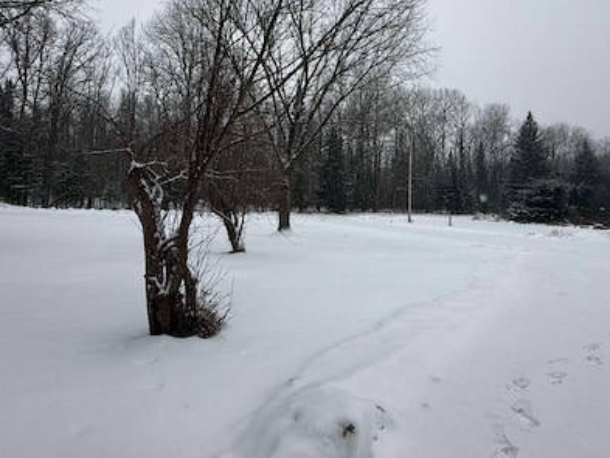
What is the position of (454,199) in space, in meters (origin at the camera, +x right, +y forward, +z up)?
(15.93, 46.20, 3.33)

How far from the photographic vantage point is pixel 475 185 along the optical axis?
5114 centimetres

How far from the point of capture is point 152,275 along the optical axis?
12.2 feet

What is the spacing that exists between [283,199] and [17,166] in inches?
1058

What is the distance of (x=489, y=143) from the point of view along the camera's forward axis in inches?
2176

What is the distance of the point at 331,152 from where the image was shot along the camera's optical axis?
41099 mm

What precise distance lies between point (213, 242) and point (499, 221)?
30789 mm

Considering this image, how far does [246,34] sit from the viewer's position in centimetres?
403

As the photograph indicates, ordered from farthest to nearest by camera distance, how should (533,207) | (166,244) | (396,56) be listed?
(533,207)
(396,56)
(166,244)

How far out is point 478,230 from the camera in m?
25.0

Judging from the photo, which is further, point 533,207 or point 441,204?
point 441,204

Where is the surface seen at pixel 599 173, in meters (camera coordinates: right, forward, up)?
(30.06, 43.23, 5.81)

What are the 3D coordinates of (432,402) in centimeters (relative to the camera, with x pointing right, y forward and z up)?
(91, 326, -121)

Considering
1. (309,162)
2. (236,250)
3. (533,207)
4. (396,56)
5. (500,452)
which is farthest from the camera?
(533,207)

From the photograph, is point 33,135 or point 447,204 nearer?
point 33,135

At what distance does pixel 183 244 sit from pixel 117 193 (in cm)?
2972

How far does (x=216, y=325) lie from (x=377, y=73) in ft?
42.5

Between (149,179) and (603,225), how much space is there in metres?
35.1

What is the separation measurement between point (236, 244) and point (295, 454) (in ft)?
23.7

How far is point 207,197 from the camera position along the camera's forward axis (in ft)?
29.5

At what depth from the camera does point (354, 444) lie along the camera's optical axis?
2384mm

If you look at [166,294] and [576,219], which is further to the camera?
[576,219]

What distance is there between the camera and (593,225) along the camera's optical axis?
3059 cm
